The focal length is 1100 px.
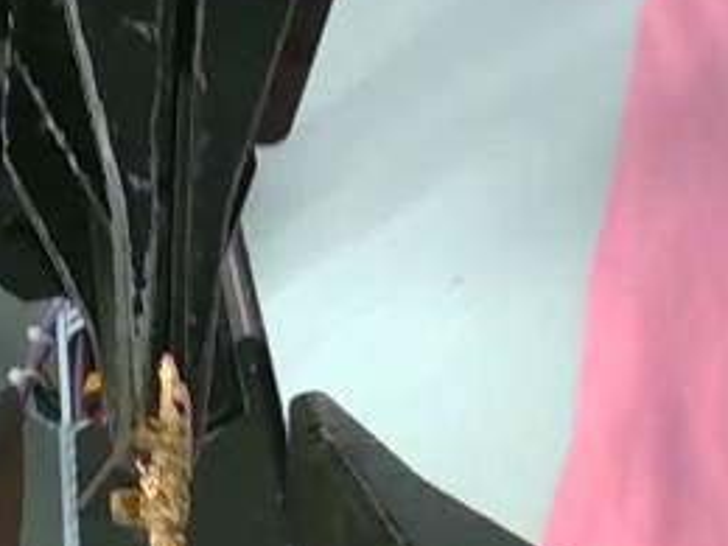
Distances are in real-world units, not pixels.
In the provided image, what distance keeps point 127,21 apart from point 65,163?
0.050 meters

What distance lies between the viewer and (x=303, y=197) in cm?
56.1

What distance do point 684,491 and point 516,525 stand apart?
60mm

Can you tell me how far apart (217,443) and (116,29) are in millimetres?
348

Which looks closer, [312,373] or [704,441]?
[704,441]

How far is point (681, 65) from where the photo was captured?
457mm

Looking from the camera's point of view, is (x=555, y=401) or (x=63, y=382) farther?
(x=63, y=382)

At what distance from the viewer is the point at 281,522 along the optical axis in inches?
17.94

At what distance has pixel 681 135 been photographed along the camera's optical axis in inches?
17.33

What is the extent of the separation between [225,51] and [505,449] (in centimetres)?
27.2

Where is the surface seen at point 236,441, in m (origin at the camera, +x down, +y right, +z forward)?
(0.076, -0.058, 0.493)

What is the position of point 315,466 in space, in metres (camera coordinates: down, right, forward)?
(0.021, -0.006, 0.118)

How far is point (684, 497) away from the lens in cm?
36.9

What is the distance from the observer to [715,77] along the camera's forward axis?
44.5 cm

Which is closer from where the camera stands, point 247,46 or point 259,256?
point 247,46

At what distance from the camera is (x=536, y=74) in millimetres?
508

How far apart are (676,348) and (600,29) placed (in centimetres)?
16.7

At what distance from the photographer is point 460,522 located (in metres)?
0.098

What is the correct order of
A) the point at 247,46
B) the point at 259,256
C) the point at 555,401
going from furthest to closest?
the point at 259,256
the point at 555,401
the point at 247,46

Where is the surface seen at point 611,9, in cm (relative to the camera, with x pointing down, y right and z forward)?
(-11.4, 10.4, 50.0)

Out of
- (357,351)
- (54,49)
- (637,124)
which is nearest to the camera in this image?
(54,49)

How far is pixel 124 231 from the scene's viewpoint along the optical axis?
0.579 ft

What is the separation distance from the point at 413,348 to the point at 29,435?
0.807 feet
